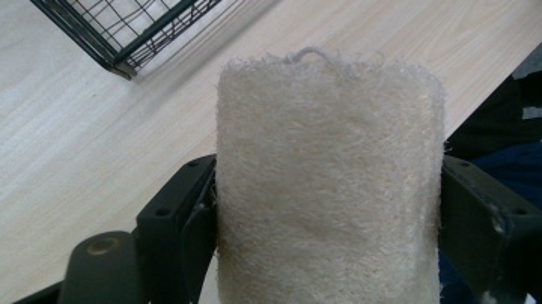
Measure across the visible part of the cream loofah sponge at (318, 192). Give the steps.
Actual size ≈ 5.6 cm
Edges: (219, 192), (438, 192)
Size in the image = 438 - 219 = 219 px
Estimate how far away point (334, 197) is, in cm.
7.2
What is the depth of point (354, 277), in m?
0.073
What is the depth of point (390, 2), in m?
0.261
